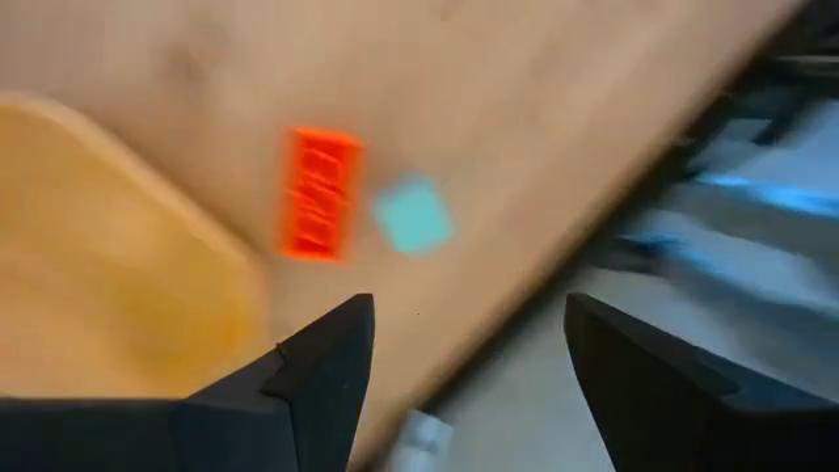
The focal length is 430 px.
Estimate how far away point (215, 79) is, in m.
0.199
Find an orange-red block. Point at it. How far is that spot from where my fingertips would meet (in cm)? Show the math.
Where the fingertips would meet: pixel (462, 314), depth ≈ 11.0 cm
Orange-red block: pixel (319, 193), depth ≈ 20.7 cm
Forward = object depth - fingertip depth = 20.7 - 11.0 = 9.7 cm
Right of the fingertips ≈ -6.1 cm
Down from the fingertips ≈ -4.2 cm
Distance = √(forward² + right² + down²) = √(9.7² + (-6.1)² + (-4.2)²) = 12.2 cm
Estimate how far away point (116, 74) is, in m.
0.191
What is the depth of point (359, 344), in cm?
9.0
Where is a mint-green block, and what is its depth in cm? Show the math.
Location: (413, 215)
Edges: (383, 233), (441, 200)
Size in the image = √((441 - 383)² + (233 - 200)²) = 67 px
Physical size ≈ 3.5 cm
Distance from the camera = focal length · physical size / size in the image = 430 · 3.5 / 67 = 22.5 cm
